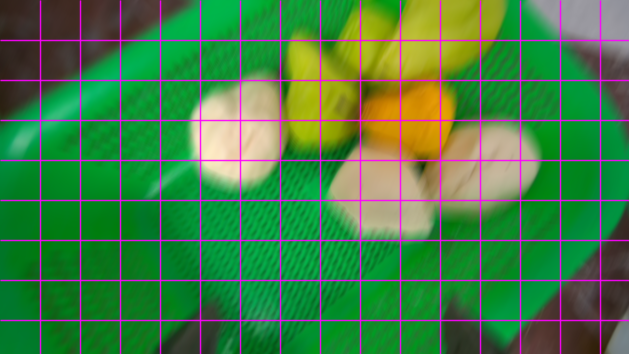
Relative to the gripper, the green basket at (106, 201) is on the left.
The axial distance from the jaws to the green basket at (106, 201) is 10 centimetres.
